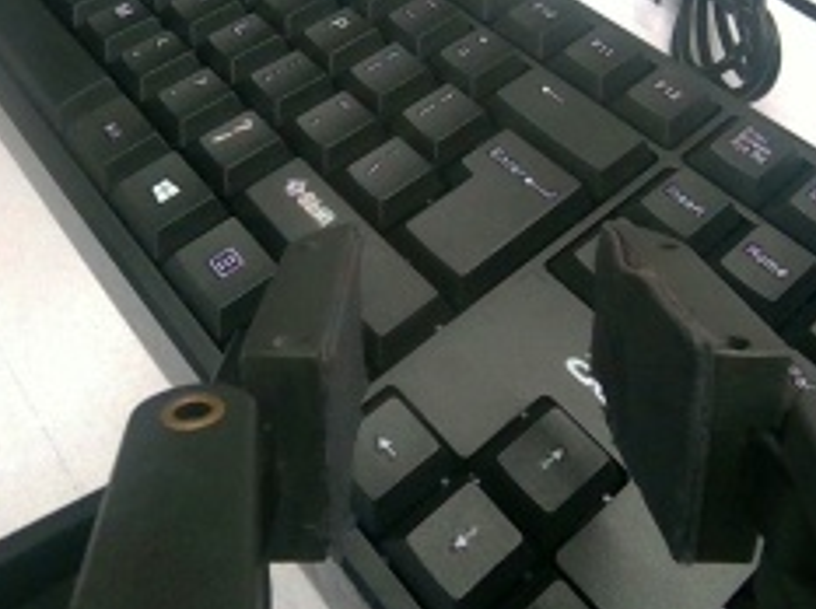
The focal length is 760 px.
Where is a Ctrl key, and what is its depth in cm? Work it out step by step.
Position in the image: (218, 271)
Opposite edges: (191, 303), (260, 250)
Size in pixels = sqrt((260 - 191)^2 + (303 - 250)^2) = 87 px
True size: about 1.6 cm
Distance from the camera = focal length * true size / size in pixels = 760 * 1.6 / 87 = 14.0 cm
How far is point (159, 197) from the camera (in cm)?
15.6
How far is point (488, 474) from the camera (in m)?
0.123
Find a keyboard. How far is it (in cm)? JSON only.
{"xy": [274, 64], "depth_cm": 17.7}
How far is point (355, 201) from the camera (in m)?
0.158
